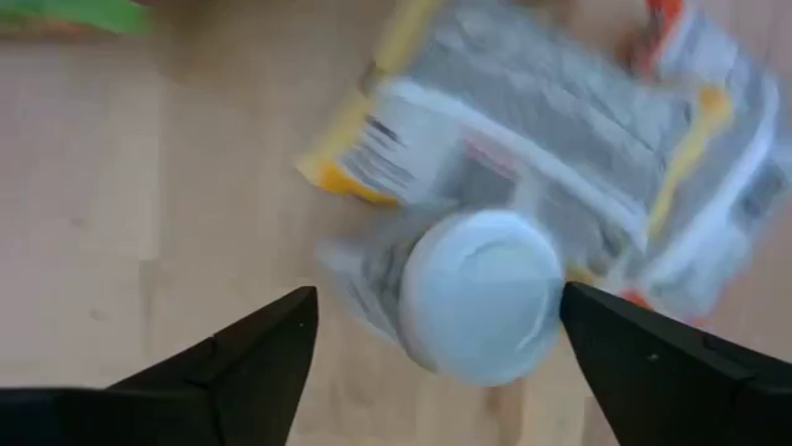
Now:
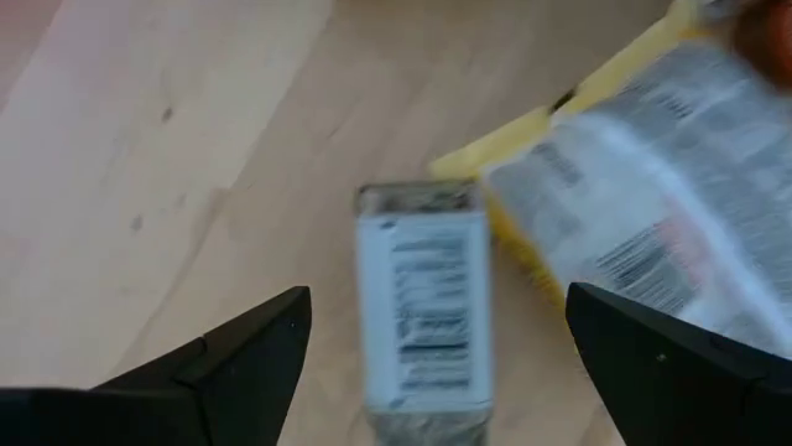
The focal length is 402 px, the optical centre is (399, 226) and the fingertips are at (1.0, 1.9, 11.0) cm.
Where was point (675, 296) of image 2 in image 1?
[500, 190]
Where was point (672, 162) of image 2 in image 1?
[455, 95]
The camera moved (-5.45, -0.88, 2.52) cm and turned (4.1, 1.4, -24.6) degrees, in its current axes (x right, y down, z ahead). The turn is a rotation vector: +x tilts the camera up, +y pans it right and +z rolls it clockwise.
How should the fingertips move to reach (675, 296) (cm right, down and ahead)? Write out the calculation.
Match in image 1: (500, 190)
Lens distortion: small
With the camera's turn undone = (500, 190) rotated by (-4.1, -1.4, 24.6) degrees = (490, 261)
Parallax in x = 490 − 675 = -185 px
Pixels from centre = 490 − 399 = 91 px
Depth = (focal length × move right − pixels from centre × move ahead) ÷ parallax = (402 × (-5.45) − 91 × 2.52) ÷ (-185) = (-2190.9 − 229.32) ÷ (-185) = -2420.22 ÷ (-185) = 13.1 cm
Right of the camera = (x − centre x) × depth ÷ focal length = (675 − 399) × 13.1 ÷ 402 = 9.0 cm
Down from the camera = (y − centre y) × depth ÷ focal length = (296 − 226) × 13.1 ÷ 402 = 2.3 cm
From the fingertips = (right, down, depth) − fingertips = (9.0, 2.3, 13.1) − (1.0, 1.9, 11.0) = (8.0, 0.4, 2.1) cm
Between the fingers? no
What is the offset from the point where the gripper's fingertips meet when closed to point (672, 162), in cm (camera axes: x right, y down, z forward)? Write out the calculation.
Match in image 1: (455, 95)
Lens distortion: small
With the camera's turn undone = (455, 95) rotated by (-4.1, -1.4, 24.6) degrees = (487, 158)
Parallax in x = 487 − 672 = -185 px
Pixels from centre = 487 − 399 = 88 px
Depth = (focal length × move right − pixels from centre × move ahead) ÷ parallax = (402 × (-5.45) − 88 × 2.52) ÷ (-185) = (-2190.9 − 221.76) ÷ (-185) = -2412.66 ÷ (-185) = 13.0 cm
Right of the camera ≈ 9.0 cm
Down from the camera ≈ -2.1 cm
From the fingertips = (right, down, depth) − fingertips = (9.0, -2.1, 13.0) − (1.0, 1.9, 11.0) = (8.0, -4.0, 2.0) cm
Between the fingers? no
